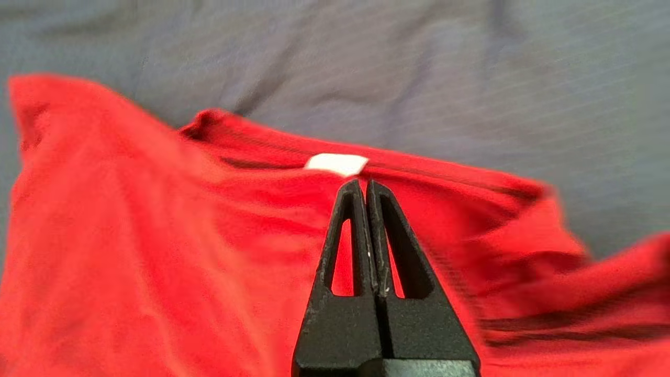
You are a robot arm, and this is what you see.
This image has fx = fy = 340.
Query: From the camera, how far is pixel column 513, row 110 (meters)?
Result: I'd estimate 0.182 meters.
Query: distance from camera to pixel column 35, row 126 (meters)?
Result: Approximately 0.210 meters.
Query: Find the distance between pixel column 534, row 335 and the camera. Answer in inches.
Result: Looks like 5.7 inches.
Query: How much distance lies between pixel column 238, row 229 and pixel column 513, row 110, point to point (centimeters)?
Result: Best guess: 16.2 centimeters.
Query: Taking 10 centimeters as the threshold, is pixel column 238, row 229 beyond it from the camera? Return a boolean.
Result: true
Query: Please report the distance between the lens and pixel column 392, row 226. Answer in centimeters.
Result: Its depth is about 10.5 centimeters.
